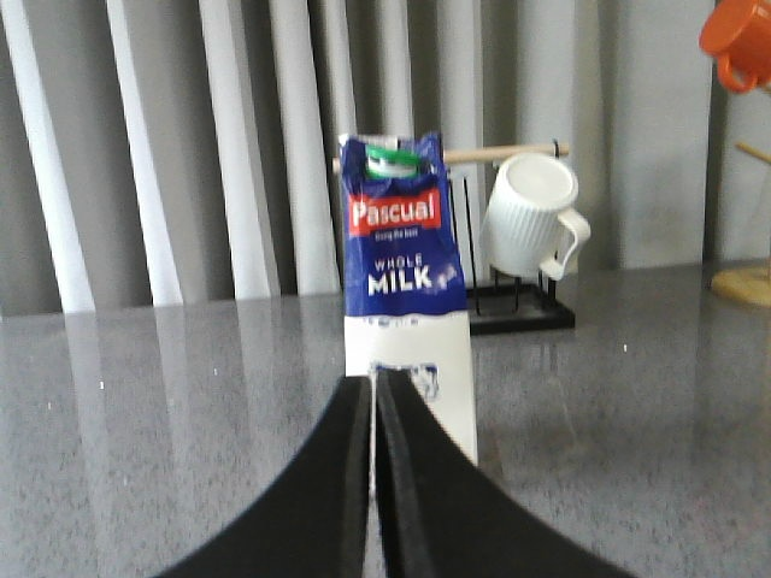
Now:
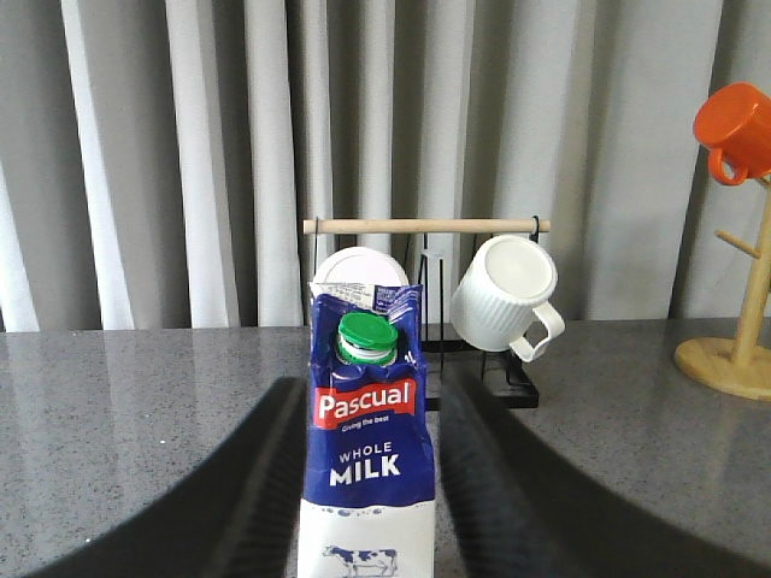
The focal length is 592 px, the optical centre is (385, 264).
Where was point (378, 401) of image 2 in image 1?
[407, 214]
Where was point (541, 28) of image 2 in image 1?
out of view
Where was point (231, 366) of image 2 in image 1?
[274, 319]
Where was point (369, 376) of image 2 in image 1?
[395, 187]
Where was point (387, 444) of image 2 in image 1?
[418, 255]
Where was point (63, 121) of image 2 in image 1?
[110, 111]
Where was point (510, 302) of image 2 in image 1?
[534, 210]
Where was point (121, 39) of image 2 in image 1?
[159, 28]
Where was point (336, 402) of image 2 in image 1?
[367, 209]
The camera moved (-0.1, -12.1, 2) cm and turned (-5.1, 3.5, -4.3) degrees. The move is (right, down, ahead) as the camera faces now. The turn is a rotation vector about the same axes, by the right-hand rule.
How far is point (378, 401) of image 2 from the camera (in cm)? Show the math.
Same point in image 1: (407, 214)
Lens distortion: small
With the camera's turn undone = (407, 214) rotated by (5.1, -3.5, 4.3) degrees = (377, 161)
Disparity in y = 161 - 401 = -240 px
Pixels from centre = 161 - 264 = -103 px
Depth = (focal length * move down - pixels from centre * move ahead) / disparity = (592 * (-12.1) - (-103) * 2) / (-240) = (-7163.2 - (-206)) / (-240) = -6957.2 / (-240) = 29.0 cm
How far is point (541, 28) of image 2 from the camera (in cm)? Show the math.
Same point in image 1: out of view, so can't triangulate
Depth ~ 67.1 cm
